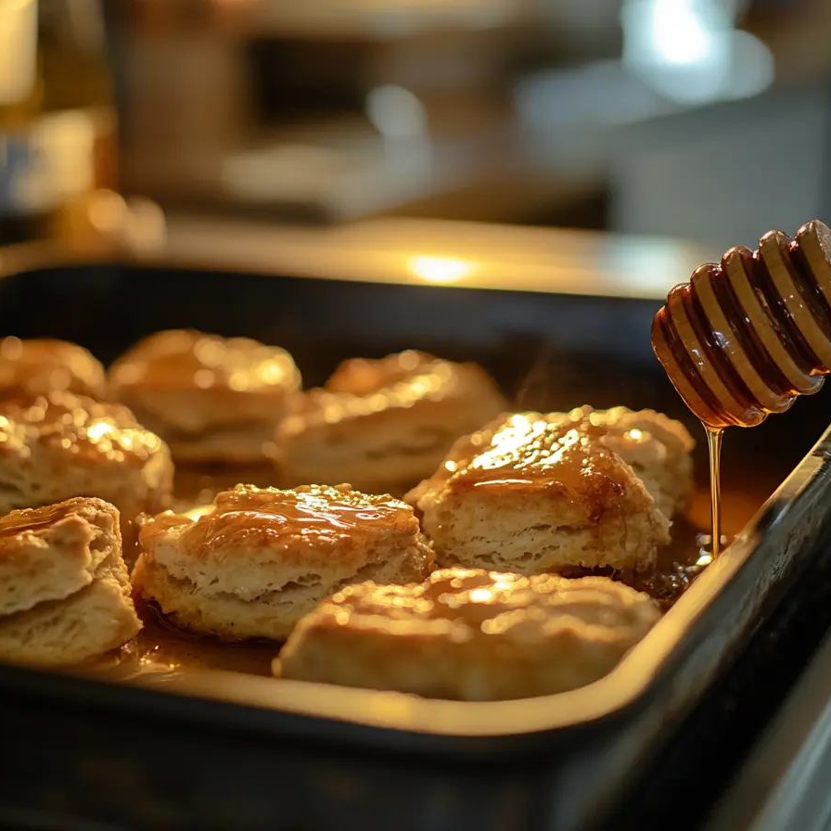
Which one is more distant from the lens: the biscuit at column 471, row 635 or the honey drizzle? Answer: honey drizzle
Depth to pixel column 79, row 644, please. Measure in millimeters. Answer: 448
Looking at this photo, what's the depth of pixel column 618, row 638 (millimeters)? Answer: 387
